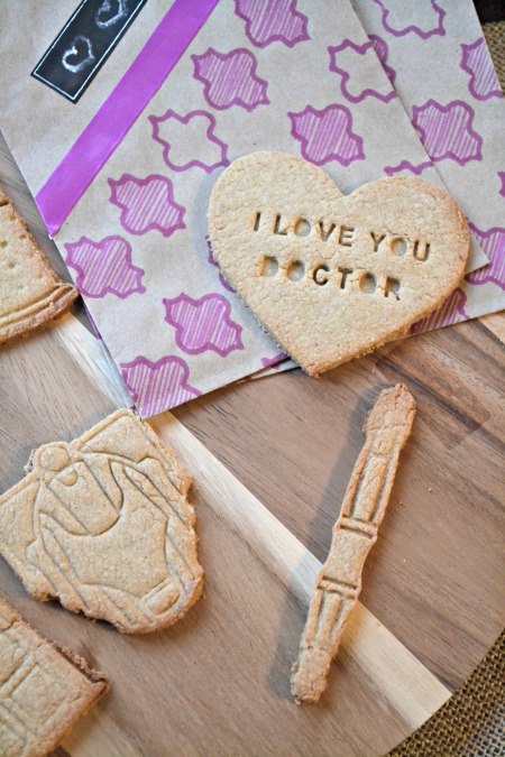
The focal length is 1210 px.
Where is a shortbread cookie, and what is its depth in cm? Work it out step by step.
Location: (351, 541)
Opposite edges: (300, 702), (401, 384)
Span in pixels = sqrt((401 - 300)**2 + (702 - 384)**2) = 334 px
Real span ~ 10.2 cm
Distance = focal length * real span / span in pixels = 1210 * 10.2 / 334 = 37.0 cm
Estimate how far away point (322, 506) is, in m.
0.375
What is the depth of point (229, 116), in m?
0.396
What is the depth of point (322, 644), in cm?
36.2
